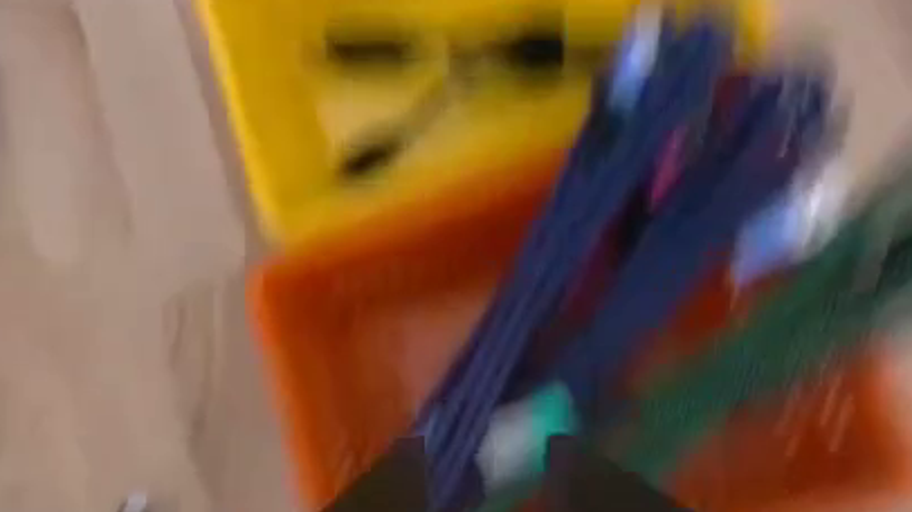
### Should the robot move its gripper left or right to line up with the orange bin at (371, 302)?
left

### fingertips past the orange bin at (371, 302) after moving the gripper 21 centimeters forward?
yes

